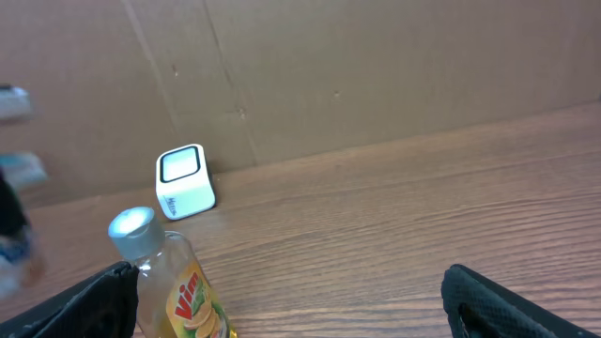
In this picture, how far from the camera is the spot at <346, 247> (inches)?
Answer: approximately 14.5 inches
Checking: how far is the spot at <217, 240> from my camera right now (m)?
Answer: approximately 0.443 metres
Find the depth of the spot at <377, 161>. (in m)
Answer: approximately 0.546 metres
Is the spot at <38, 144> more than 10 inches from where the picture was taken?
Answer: yes
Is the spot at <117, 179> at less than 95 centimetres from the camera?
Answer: yes
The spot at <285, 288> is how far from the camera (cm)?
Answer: approximately 33.3 centimetres
